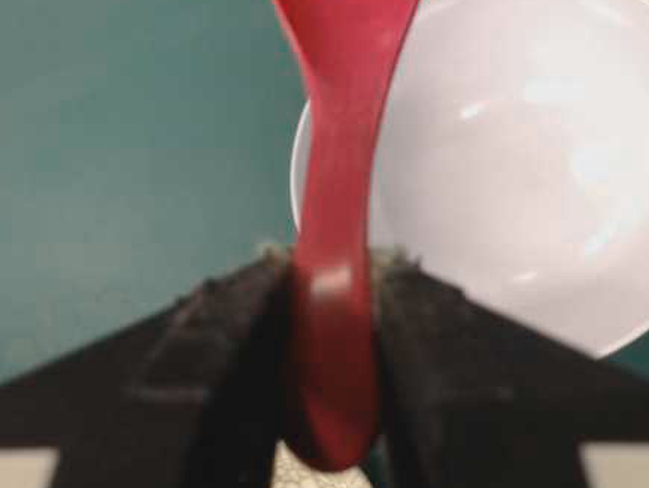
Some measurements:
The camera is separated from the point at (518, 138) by 39.6 centimeters.
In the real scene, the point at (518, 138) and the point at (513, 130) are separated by 0.4 centimeters, point to point.
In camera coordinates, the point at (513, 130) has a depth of 39.7 centimeters.
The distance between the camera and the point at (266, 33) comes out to 46.2 centimeters.
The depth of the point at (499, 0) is 36.5 centimeters.
